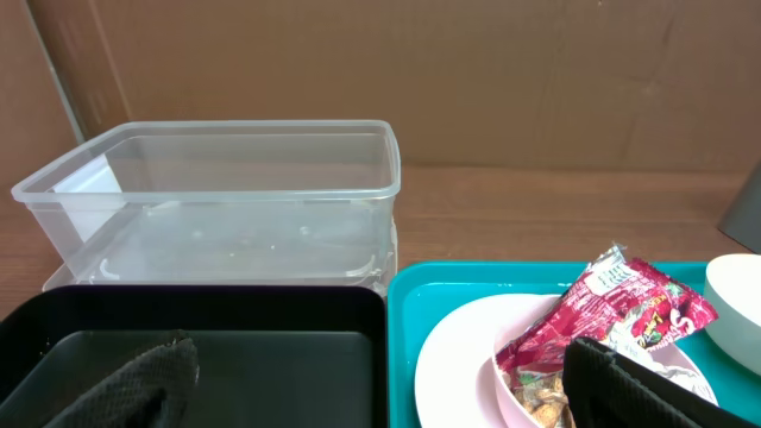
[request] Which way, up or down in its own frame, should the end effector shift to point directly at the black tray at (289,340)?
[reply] Move the gripper down.
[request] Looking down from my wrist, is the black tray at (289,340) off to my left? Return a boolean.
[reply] true
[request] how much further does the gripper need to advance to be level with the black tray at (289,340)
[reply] That'd be 16 centimeters.
